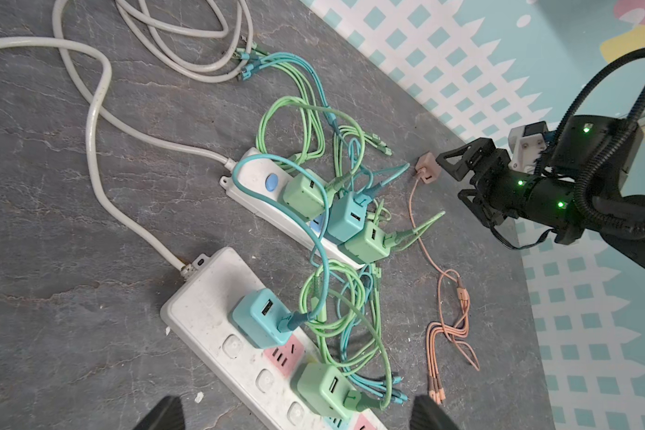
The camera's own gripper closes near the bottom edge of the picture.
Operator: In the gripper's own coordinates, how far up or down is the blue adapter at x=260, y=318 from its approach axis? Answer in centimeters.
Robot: 6.8 centimeters down
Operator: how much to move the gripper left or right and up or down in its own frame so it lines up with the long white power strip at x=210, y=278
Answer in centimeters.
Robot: 6.9 centimeters to the left, 6.1 centimeters down
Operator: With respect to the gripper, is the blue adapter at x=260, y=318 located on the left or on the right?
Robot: Left
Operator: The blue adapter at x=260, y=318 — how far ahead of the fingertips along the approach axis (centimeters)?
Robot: 12.3 centimeters
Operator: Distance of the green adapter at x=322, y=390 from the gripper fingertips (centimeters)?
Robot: 17.2 centimeters
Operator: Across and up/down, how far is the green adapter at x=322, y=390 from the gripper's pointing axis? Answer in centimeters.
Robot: 2.5 centimeters to the right, 12.9 centimeters down
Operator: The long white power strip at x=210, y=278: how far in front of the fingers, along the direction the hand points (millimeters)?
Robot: 163 millimeters
